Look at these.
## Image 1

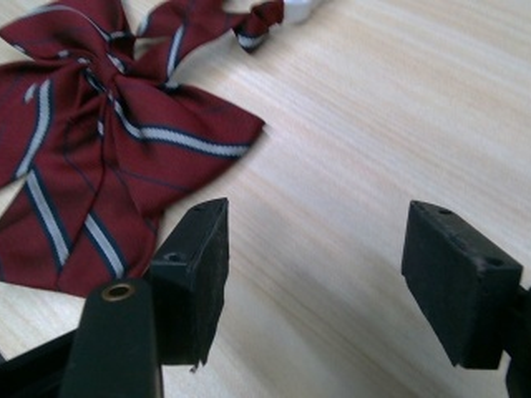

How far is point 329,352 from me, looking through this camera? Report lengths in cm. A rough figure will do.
11
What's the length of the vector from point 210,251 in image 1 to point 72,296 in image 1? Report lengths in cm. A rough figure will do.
8
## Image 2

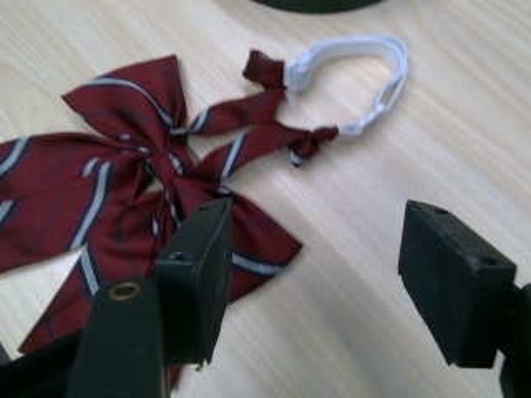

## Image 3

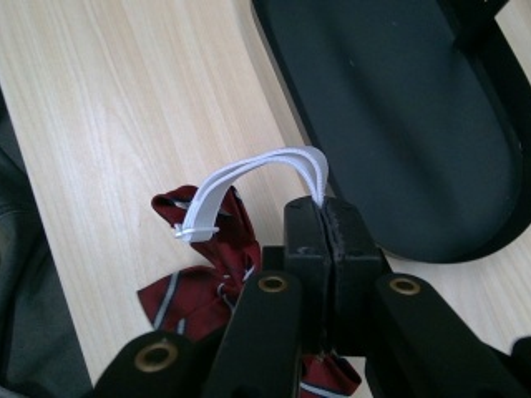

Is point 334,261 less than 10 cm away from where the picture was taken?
yes
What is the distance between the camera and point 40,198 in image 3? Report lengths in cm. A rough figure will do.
27
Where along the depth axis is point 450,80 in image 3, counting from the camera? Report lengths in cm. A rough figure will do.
27
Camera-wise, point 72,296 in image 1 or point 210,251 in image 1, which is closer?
point 210,251 in image 1
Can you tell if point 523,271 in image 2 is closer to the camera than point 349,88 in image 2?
yes
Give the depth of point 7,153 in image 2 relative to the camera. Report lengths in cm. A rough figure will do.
18
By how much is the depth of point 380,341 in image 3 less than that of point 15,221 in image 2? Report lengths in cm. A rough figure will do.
10
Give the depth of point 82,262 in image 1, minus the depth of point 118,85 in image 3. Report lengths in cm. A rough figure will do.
-15
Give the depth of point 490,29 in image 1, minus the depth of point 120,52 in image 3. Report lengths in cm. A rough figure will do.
-14
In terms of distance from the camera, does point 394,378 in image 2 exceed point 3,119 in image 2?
no
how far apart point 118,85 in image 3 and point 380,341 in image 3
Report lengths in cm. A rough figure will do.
28
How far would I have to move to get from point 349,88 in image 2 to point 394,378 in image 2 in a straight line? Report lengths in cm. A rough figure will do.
14
